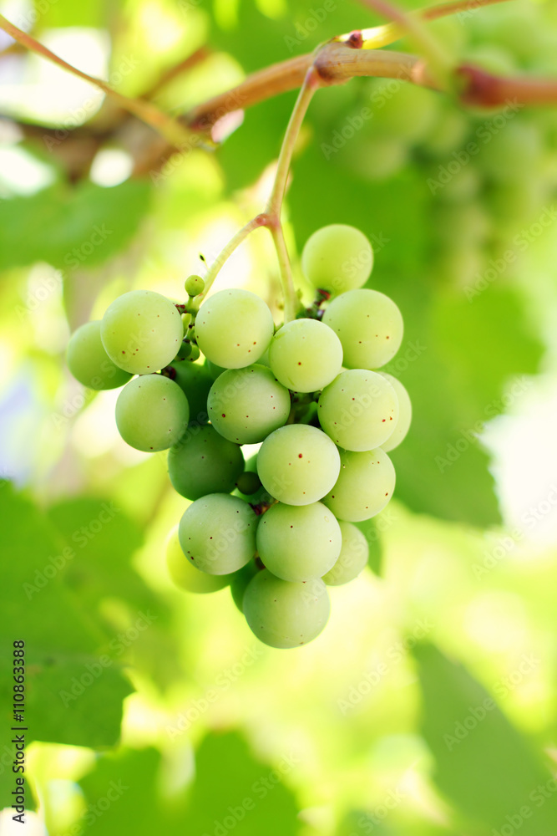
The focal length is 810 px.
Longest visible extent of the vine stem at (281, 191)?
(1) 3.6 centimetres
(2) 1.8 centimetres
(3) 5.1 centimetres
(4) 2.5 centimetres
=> (3) 5.1 centimetres
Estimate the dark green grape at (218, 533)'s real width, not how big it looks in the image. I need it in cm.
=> 1.5 centimetres
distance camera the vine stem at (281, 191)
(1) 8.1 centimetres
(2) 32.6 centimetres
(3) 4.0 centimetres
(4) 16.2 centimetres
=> (4) 16.2 centimetres
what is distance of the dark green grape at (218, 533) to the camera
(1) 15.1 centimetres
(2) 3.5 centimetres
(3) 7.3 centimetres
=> (1) 15.1 centimetres
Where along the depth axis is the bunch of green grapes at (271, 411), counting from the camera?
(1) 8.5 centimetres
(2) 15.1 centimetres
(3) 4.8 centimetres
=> (2) 15.1 centimetres
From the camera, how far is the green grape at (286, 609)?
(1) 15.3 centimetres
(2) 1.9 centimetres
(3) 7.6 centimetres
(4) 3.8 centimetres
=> (1) 15.3 centimetres
